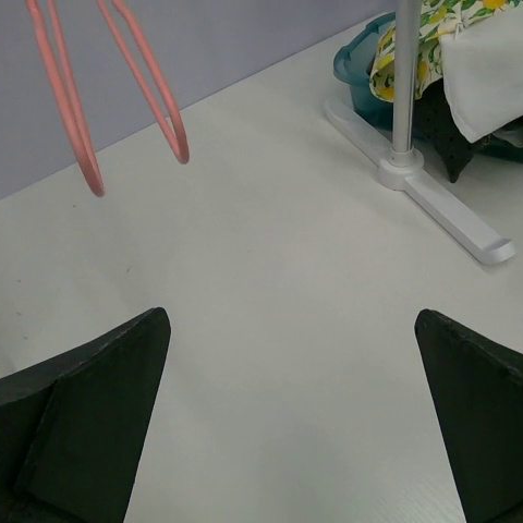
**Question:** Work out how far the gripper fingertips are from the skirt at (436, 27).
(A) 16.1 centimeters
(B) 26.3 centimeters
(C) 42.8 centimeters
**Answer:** C

